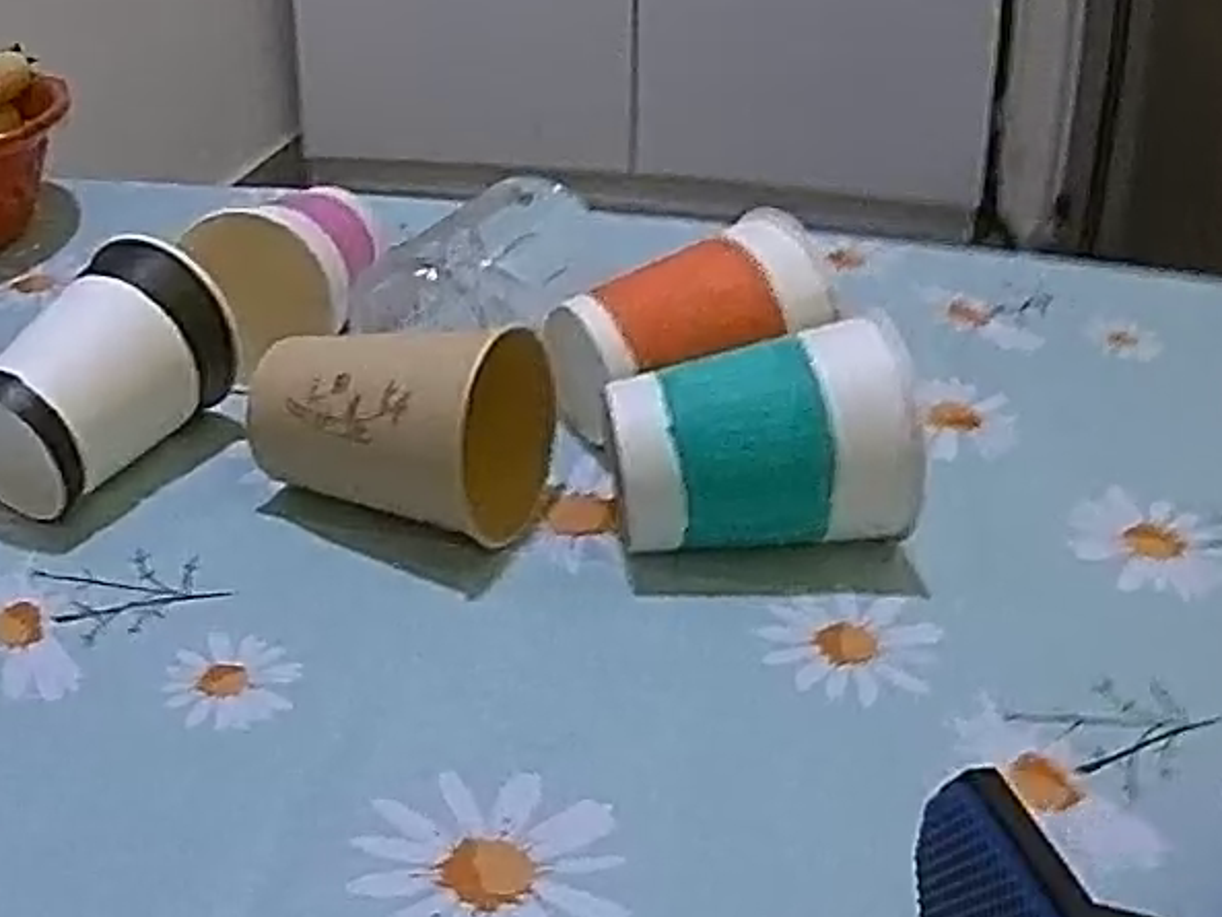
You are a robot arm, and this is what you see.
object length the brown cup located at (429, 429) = 10.1 centimetres
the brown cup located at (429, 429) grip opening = 5.8 centimetres
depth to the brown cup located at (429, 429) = 38.1 centimetres
